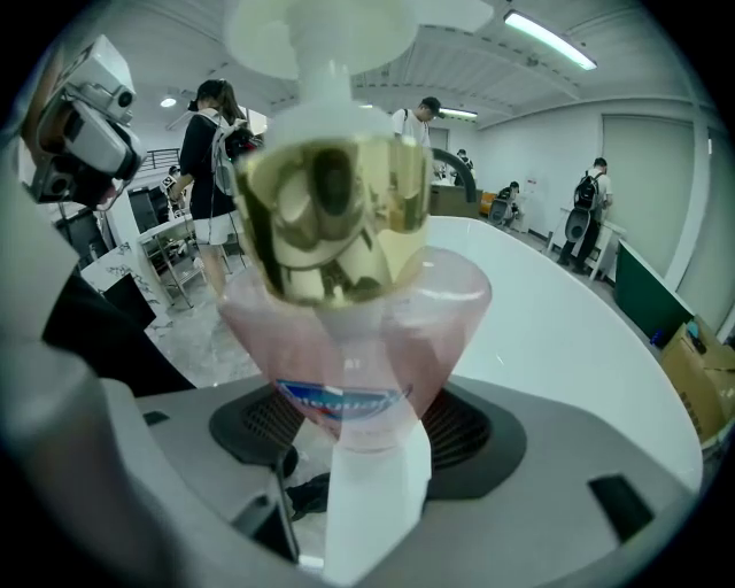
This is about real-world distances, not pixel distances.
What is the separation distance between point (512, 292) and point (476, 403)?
0.413 m

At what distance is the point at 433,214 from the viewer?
1581 millimetres

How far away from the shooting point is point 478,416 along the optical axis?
0.137ft

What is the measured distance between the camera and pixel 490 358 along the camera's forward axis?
20.7 cm

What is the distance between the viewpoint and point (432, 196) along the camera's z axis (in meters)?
1.573

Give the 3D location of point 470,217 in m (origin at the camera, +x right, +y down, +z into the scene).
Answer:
(1.060, -0.708, 1.533)

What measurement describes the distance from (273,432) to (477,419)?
7.6 centimetres

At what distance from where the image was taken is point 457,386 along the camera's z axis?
60 millimetres

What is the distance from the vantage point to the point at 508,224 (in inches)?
121.02

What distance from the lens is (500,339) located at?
232 mm

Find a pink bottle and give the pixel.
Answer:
(351, 334)

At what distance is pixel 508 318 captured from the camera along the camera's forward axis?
26.5 cm

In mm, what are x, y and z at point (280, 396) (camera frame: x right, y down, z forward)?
(-36, 46, 62)

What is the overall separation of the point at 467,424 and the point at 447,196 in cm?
182.2
